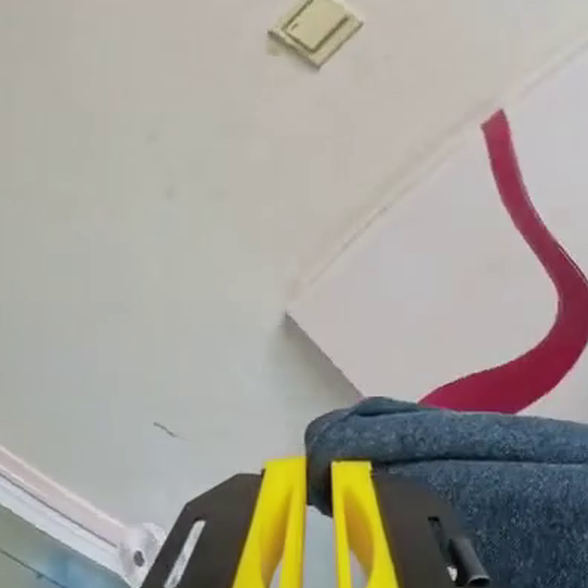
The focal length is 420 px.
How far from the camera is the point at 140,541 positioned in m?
1.392

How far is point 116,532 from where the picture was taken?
1.476 metres

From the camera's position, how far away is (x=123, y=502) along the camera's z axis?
1394mm

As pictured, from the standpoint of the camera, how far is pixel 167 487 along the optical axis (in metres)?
1.338

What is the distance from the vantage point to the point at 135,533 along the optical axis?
1461mm

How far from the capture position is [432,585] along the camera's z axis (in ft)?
0.202
